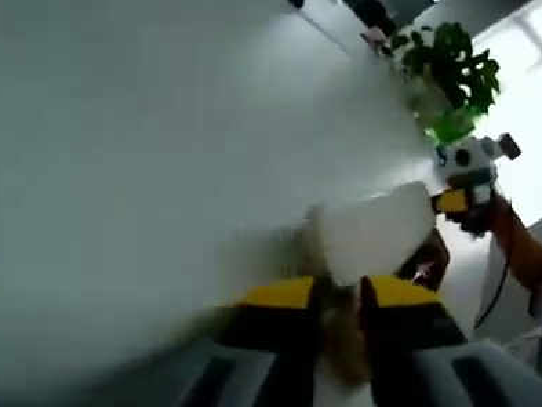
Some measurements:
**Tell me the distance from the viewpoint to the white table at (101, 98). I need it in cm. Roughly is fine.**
Depth: 11 centimetres.

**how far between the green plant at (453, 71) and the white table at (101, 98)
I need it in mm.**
1032 millimetres

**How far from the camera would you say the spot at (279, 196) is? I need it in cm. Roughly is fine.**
Looks like 18 centimetres.

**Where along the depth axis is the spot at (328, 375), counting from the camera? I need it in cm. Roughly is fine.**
Approximately 13 centimetres.

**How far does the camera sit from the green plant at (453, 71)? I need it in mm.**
That's 764 millimetres.

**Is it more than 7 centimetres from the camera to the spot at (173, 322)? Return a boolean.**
true

